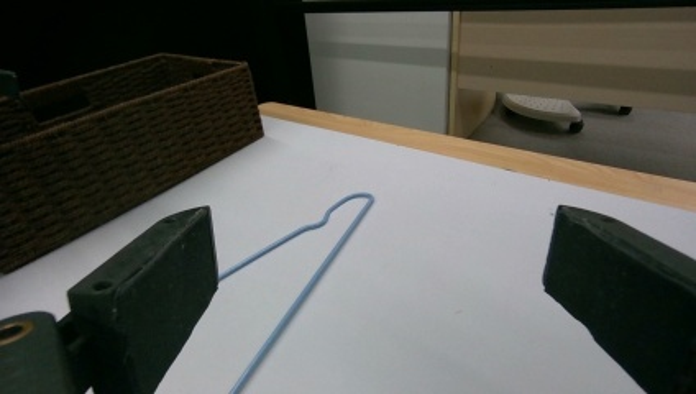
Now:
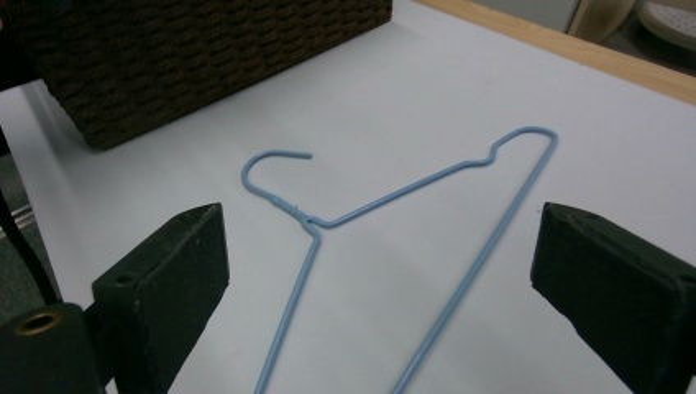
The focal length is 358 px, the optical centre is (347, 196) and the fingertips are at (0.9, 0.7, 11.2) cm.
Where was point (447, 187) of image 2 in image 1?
[289, 247]
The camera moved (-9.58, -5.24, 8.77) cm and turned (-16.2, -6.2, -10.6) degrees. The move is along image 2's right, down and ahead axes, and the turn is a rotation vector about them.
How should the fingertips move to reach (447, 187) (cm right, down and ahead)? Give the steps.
Match in image 1: (289, 247)
Lens distortion: small
With the camera's turn undone = (289, 247) rotated by (16.2, 6.2, 10.6) degrees = (329, 138)
Parallax in x = 329 - 447 = -118 px
Pixels from centre = 329 - 347 = -18 px
Depth = (focal length × move right - pixels from centre × move ahead) / parallax = (358 × (-9.58) - (-18) × 8.77) / (-118) = (-3429.64 - (-157.86)) / (-118) = -3271.78 / (-118) = 27.7 cm
Right of the camera = (x - centre x) × depth / focal length = (447 - 347) × 27.7 / 358 = 7.7 cm
Down from the camera = (y - centre y) × depth / focal length = (187 - 196) × 27.7 / 358 = -0.7 cm
Offset = (right, down, depth) - fingertips = (7.7, -0.7, 27.7) - (0.9, 0.7, 11.2) = (6.8, -1.4, 16.5) cm
Between the fingers? no
